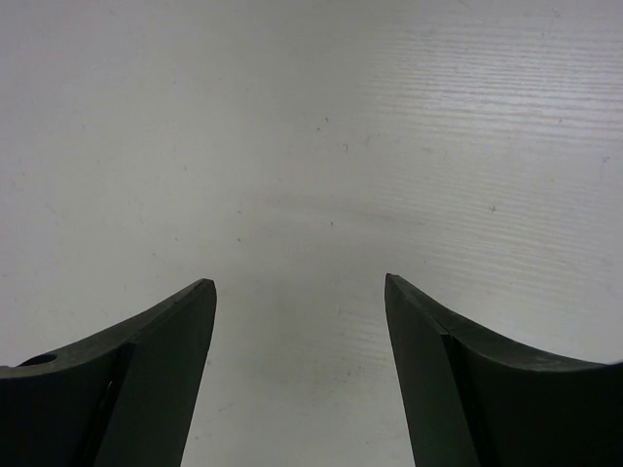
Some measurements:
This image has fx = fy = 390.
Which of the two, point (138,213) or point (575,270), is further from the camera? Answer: Point (138,213).
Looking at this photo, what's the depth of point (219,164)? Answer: Around 0.237m.
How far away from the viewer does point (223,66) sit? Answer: Around 0.226m.
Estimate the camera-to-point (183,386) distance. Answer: Around 0.112m.
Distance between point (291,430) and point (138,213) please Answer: Around 0.178m.
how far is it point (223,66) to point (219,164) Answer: Around 0.057m.
